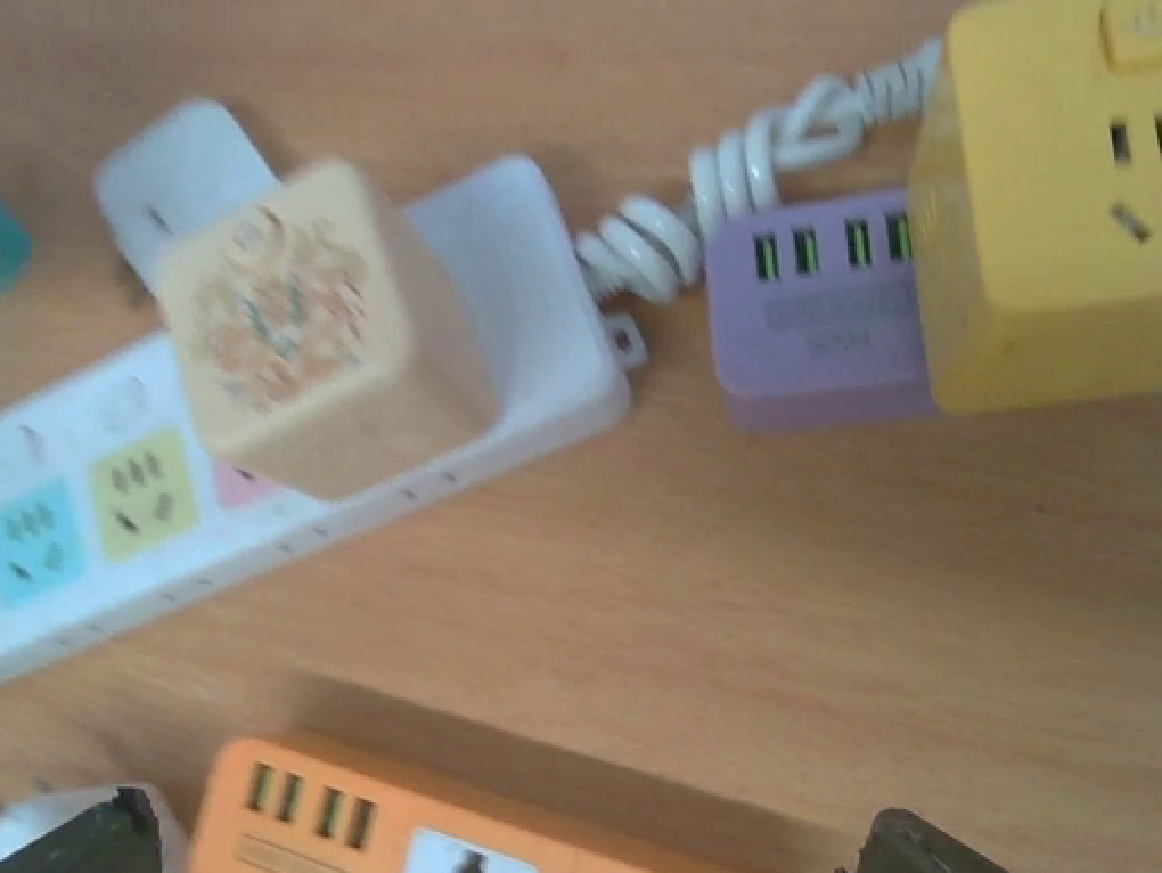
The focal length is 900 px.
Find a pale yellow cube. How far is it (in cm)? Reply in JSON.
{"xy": [336, 370], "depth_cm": 18.6}
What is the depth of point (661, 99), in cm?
27.2
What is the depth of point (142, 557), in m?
0.264
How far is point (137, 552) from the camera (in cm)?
26.5
